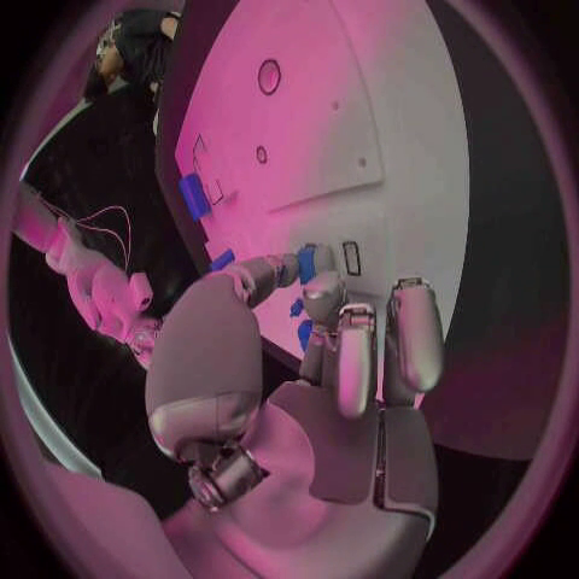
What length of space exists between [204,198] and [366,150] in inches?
9.61

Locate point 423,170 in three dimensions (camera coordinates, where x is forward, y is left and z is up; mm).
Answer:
(65, -72, 53)

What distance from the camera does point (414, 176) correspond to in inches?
2.75

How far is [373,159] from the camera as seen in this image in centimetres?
7.7

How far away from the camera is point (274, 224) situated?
0.164 meters

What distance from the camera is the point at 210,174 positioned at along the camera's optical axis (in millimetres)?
165

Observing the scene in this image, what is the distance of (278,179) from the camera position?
127 millimetres

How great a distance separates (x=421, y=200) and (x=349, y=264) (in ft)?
0.216

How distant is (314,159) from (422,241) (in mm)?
84

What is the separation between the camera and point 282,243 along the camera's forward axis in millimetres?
168

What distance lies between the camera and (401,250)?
97 mm

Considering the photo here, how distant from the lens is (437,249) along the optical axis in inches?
3.13

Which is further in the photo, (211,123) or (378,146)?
(211,123)

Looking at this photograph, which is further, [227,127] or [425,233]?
[227,127]

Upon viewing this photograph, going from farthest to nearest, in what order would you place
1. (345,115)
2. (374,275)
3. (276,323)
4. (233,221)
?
(276,323) → (233,221) → (374,275) → (345,115)

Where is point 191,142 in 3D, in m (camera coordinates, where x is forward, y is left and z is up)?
(0.187, 0.157, 0.183)

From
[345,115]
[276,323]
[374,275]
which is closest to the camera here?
[345,115]

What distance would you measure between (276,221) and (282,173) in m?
0.044

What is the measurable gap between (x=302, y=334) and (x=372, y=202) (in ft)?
0.536

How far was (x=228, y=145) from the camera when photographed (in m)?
0.141

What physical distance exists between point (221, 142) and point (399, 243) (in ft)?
0.625

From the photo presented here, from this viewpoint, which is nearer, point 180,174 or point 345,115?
point 345,115

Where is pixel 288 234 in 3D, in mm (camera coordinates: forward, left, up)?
(156, 3, 43)
